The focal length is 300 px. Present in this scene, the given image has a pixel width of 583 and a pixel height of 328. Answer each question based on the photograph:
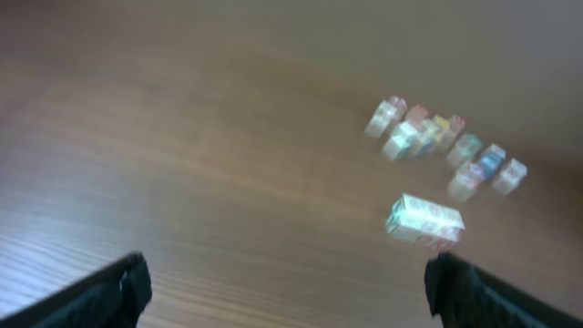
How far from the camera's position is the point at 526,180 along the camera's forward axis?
24.48 inches

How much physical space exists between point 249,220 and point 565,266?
51.2 cm

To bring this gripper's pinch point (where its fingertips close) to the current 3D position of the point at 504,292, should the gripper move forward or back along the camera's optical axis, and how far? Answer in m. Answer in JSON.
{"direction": "back", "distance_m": 0.029}

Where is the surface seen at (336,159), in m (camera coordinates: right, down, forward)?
(0.070, -0.007, 0.466)

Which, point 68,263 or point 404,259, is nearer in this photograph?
point 68,263

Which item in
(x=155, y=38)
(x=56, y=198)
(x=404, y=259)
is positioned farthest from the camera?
(x=155, y=38)

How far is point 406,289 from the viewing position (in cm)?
34.7

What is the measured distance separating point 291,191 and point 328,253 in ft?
0.306

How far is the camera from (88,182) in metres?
0.310

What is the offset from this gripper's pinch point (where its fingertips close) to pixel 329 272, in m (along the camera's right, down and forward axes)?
(0.042, 0.087, 0.234)

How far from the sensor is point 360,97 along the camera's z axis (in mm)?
635

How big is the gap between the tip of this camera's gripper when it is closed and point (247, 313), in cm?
21.1

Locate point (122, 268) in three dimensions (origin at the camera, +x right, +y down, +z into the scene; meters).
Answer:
(-0.047, 0.029, 0.082)

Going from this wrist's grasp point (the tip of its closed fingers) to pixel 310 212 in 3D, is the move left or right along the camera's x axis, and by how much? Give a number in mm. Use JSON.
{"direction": "right", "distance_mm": 24}

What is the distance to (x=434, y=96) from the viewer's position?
2.178 ft

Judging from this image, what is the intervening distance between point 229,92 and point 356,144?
23.5 centimetres

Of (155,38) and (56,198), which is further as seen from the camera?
(155,38)

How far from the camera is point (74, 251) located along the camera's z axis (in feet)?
0.860

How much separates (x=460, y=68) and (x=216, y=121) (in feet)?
1.689

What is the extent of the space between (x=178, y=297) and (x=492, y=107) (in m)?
0.732

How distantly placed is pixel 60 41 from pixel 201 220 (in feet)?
1.243

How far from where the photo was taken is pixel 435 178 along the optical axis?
52.1 centimetres

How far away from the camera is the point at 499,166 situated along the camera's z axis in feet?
1.891

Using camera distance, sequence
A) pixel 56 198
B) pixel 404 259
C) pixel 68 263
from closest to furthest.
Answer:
pixel 68 263
pixel 56 198
pixel 404 259

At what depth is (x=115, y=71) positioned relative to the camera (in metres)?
0.440

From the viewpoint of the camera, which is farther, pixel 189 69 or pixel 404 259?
pixel 189 69

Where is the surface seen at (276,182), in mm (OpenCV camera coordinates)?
(-21, 24, 394)
